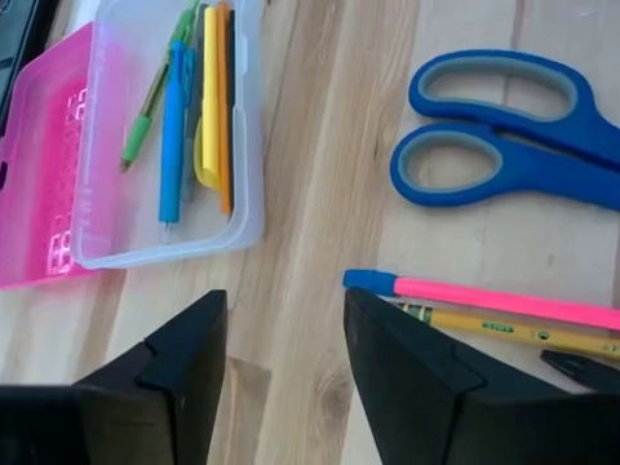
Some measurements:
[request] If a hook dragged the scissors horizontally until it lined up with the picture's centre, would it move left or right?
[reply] Left
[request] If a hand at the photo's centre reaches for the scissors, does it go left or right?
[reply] Right
